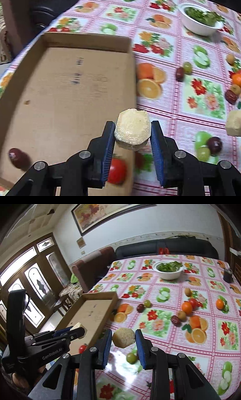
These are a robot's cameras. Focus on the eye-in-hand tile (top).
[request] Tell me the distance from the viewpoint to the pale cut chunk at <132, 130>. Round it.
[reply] Around 0.11m.
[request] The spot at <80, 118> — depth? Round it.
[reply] Roughly 0.22m.
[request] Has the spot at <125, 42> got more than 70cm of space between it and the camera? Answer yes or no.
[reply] No.
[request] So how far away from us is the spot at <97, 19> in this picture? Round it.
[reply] Roughly 0.40m.
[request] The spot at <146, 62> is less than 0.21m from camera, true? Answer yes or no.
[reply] No.
